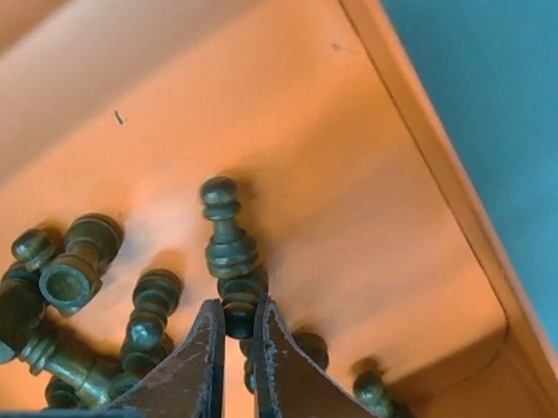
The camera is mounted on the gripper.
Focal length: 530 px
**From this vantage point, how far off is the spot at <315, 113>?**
15.1 cm

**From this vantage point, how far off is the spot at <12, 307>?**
14.3 cm

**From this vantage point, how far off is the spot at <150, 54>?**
14.3 cm

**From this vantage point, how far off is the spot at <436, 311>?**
17.8 cm

